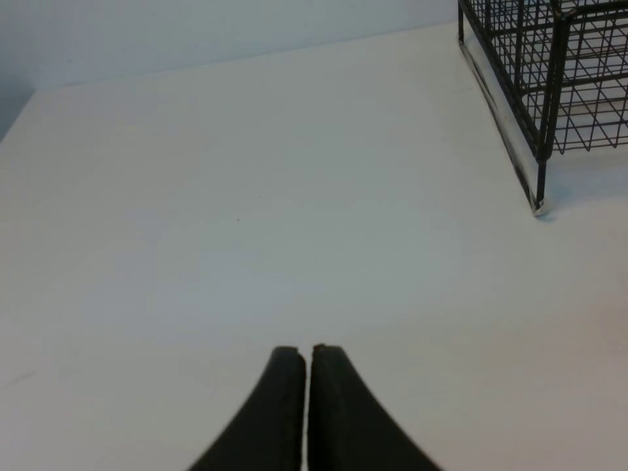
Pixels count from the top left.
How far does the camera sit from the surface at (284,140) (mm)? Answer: 462 millimetres.
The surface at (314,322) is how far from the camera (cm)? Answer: 31.7 centimetres.
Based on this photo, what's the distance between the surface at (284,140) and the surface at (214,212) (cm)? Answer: 9.3 centimetres.
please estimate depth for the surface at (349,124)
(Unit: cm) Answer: 46.3 centimetres.
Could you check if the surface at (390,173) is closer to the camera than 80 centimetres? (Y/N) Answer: Y.
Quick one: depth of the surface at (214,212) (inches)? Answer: 15.9 inches.
